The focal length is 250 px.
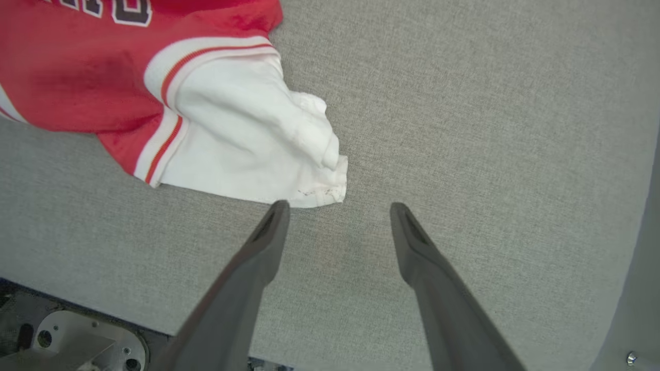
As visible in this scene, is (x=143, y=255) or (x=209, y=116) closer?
(x=209, y=116)

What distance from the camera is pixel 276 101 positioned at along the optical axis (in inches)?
5.27

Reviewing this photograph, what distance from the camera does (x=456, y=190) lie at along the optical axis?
183 mm

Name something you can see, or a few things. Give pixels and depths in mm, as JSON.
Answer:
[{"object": "garment", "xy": [232, 144], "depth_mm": 158}]

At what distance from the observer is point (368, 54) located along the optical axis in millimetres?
173

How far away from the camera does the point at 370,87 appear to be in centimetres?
17.4

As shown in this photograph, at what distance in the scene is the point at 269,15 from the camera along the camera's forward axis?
158mm

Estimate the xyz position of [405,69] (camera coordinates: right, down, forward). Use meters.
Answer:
(0.054, -0.081, 0.176)

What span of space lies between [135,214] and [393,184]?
17.9 centimetres

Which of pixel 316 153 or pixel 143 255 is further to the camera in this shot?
pixel 143 255

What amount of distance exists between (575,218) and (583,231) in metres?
0.014

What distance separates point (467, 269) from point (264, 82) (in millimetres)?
190

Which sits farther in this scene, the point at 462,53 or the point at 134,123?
the point at 462,53

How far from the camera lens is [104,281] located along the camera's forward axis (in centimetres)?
17.6

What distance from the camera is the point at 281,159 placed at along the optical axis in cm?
16.3

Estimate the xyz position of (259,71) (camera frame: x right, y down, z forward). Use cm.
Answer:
(-3.8, -6.3, 14.0)

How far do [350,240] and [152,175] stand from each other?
13.9cm

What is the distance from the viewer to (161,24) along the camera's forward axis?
16.0 centimetres
